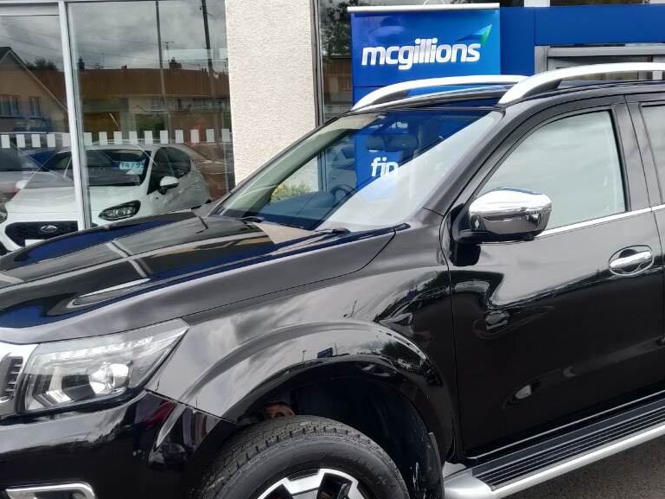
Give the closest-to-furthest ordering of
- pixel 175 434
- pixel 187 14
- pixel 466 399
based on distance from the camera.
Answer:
pixel 175 434 → pixel 466 399 → pixel 187 14

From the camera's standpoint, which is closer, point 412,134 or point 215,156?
point 412,134

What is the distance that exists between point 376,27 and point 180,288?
17.5 feet

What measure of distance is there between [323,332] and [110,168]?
659cm

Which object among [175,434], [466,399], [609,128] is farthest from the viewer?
[609,128]

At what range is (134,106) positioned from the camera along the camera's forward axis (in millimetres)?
8844

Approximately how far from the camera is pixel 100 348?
8.46 ft

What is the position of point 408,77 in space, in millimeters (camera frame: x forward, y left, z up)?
(7601, -651, 1449)

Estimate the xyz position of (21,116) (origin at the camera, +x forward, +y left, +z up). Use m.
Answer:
(8.93, 2.92, 1.25)

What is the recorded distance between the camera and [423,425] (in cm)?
297

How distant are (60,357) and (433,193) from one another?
1.36 metres

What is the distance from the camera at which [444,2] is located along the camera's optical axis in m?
8.22

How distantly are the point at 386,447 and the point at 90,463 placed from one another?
106cm

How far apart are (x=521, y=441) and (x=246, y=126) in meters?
5.50

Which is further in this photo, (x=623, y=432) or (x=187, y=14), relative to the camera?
(x=187, y=14)

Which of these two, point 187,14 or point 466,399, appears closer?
point 466,399

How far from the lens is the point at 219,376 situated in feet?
8.57

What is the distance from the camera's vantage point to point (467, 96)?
381cm

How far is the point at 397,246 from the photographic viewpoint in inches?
118

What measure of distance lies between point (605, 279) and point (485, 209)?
0.71 metres

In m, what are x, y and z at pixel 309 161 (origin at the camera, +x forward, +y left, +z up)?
(4.06, 0.10, 0.39)

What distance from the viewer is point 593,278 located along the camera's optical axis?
329 cm

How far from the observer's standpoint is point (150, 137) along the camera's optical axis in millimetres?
8845
